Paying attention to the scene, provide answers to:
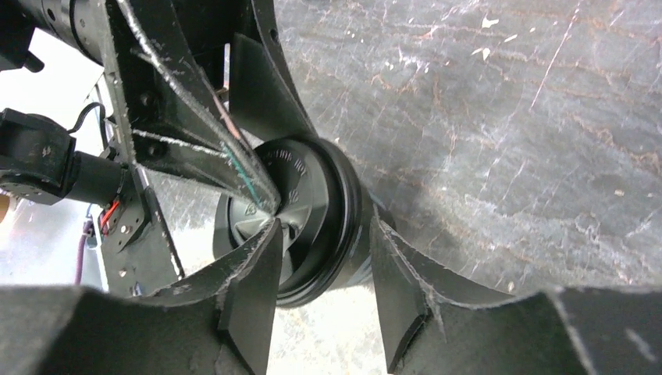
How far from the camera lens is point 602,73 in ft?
0.642

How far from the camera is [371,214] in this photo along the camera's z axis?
0.173 meters

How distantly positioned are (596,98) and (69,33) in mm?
298

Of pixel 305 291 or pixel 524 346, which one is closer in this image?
pixel 524 346

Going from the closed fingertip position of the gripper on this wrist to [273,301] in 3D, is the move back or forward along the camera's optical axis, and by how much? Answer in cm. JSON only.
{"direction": "back", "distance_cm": 2.5}

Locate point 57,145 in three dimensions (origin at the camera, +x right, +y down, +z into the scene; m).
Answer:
(-0.312, -0.049, 0.383)

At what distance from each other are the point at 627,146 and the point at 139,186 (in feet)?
1.608

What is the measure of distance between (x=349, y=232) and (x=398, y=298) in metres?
0.063

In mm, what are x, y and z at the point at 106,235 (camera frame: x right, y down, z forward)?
(-303, 64, 455)

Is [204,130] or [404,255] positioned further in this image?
[204,130]

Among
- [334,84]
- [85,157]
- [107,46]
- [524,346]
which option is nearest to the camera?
[524,346]

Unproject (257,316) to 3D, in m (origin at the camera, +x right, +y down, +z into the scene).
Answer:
(-0.021, 0.037, 0.098)

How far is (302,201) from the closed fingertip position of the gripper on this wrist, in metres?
0.020

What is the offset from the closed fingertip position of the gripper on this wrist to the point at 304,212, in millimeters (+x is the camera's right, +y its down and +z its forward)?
(-10, -6, 10)

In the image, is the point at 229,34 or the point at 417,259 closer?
the point at 417,259

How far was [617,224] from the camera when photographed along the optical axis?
0.570 ft

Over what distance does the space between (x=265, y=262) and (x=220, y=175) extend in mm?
83

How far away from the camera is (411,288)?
0.077 meters

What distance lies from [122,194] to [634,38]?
0.529 meters

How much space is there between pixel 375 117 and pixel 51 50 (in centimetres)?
64.6

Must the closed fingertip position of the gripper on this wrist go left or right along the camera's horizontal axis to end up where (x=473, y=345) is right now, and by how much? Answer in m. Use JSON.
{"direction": "right", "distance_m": 0.024}

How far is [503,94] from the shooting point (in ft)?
0.733

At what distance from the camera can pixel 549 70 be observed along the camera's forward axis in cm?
21.1

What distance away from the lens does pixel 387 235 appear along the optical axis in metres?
0.118

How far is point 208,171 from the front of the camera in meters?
0.179

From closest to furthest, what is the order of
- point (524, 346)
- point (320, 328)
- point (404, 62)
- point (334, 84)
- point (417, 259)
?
point (524, 346), point (417, 259), point (320, 328), point (404, 62), point (334, 84)

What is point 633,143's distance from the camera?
0.588ft
